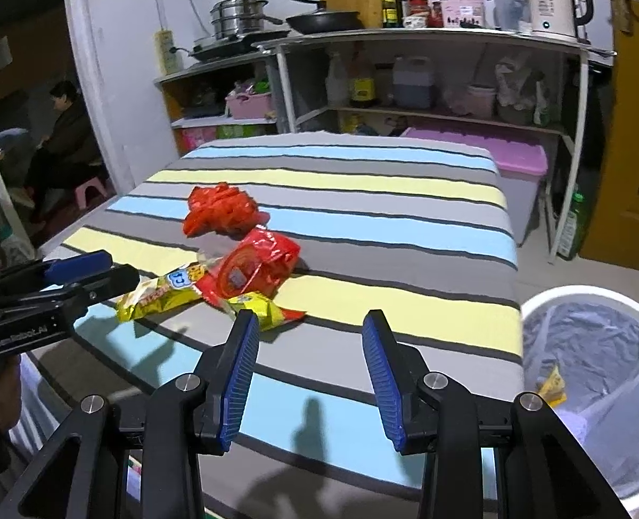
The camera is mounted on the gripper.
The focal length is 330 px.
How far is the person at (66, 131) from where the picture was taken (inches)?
59.7 in
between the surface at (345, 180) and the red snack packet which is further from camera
the surface at (345, 180)
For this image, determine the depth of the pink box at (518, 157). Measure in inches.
34.4 in
